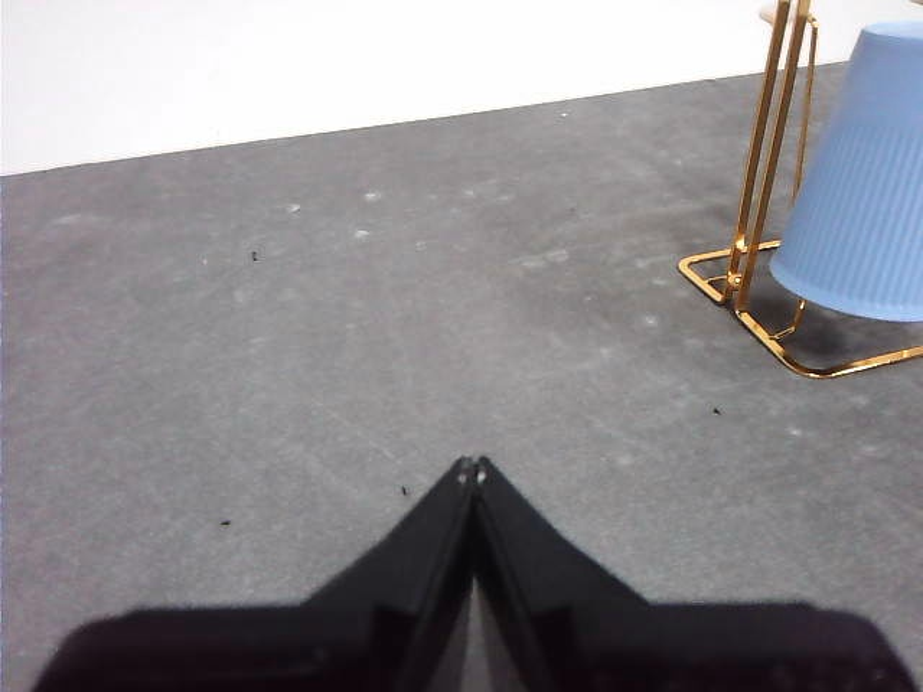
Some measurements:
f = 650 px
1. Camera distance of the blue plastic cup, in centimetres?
27.1 cm
